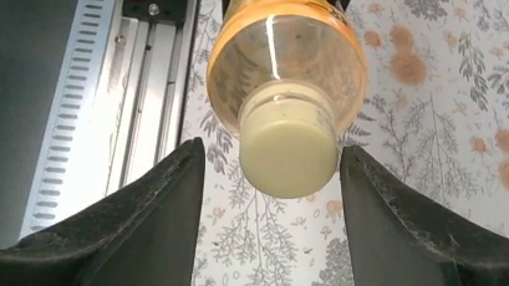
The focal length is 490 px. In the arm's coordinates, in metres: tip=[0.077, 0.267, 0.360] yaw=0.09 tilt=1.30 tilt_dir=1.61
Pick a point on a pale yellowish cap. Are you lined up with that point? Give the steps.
Pale yellowish cap: at (288, 149)
Spot straight below the gripper: (271, 154)
Gap right in the image ≈ 0.004 m
Gap up in the image ≈ 0.000 m
Image right, in the arm's axes = (cos(yaw), sin(yaw)) = (cos(0.09), sin(0.09)) = (0.996, 0.090)
Image up, in the arm's axes = (-sin(yaw), cos(yaw)) = (-0.090, 0.996)
Move = gap right × image right + gap up × image up = 0.004 × (0.996, 0.090) + 0.000 × (-0.090, 0.996) = (0.004, 0.000) m
New position = tip + move = (0.077, 0.267) + (0.004, 0.000) = (0.081, 0.267) m
Distance to move = √(0.004² + 0.000²) = 0.004 m
Lined up (within 0.02 m)? 0.004 < 0.02, so yes
